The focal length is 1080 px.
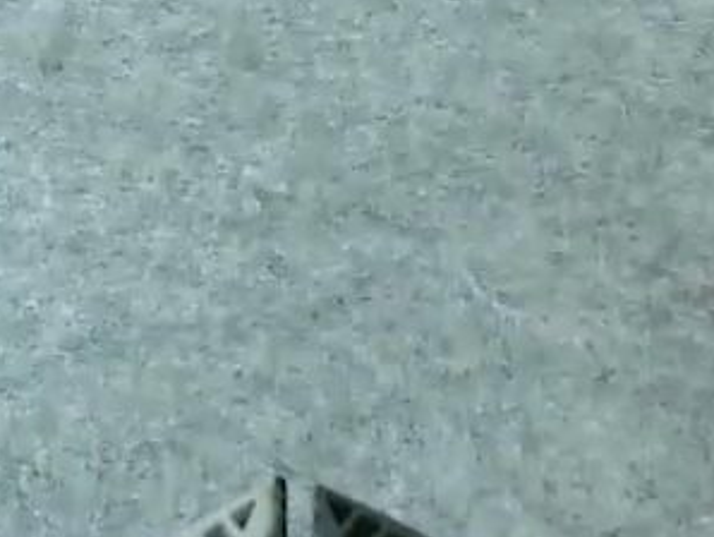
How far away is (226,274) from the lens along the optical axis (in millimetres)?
257

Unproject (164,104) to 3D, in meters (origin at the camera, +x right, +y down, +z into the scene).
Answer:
(-0.050, -0.042, 0.287)

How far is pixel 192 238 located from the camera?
0.263 metres

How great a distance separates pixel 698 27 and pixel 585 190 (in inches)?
2.55

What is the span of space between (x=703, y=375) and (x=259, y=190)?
0.376 feet

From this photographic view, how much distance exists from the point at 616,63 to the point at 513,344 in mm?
89

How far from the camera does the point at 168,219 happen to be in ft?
0.874

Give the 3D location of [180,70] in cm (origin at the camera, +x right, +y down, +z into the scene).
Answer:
(-4.6, -5.2, 29.3)

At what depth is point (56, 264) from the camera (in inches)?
10.28

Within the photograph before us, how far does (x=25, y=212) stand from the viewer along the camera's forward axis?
270 millimetres

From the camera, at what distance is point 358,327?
0.808 feet

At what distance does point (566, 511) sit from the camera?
8.62 inches

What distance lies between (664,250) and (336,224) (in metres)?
0.078

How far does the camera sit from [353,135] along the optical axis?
277 millimetres

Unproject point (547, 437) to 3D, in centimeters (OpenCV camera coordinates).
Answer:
(4.1, 3.6, 22.8)

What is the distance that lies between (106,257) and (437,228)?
0.260ft

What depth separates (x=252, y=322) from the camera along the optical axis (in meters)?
0.249

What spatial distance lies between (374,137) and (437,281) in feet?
0.151
